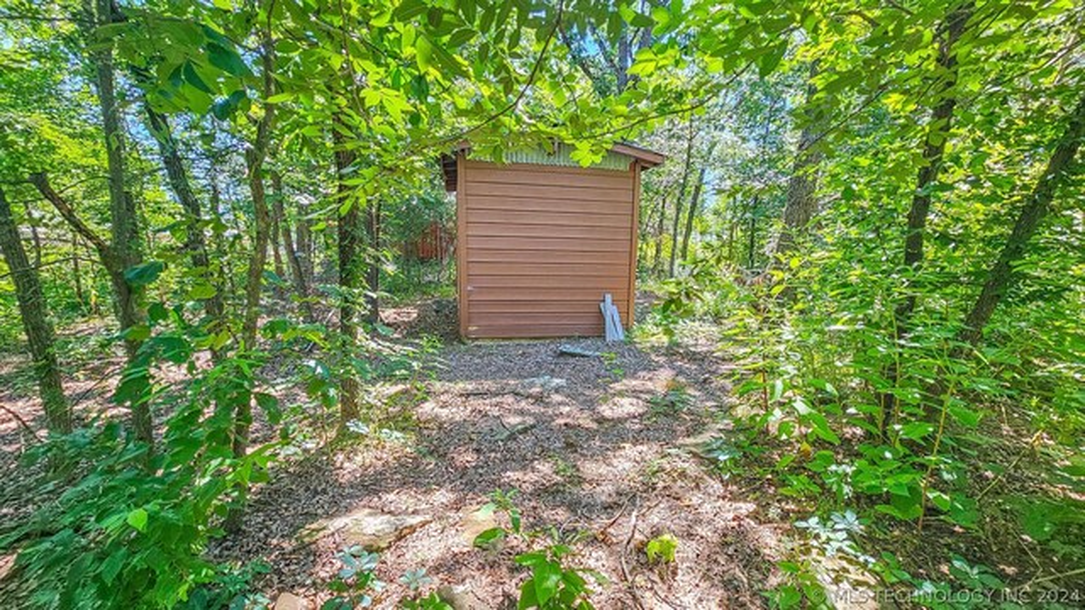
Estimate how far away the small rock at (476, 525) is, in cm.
182.2
